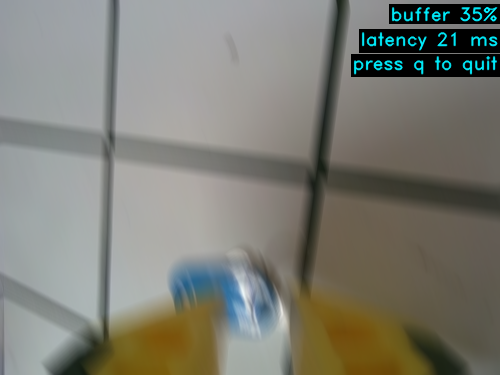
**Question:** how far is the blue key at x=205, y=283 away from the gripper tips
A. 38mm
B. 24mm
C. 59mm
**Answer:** A

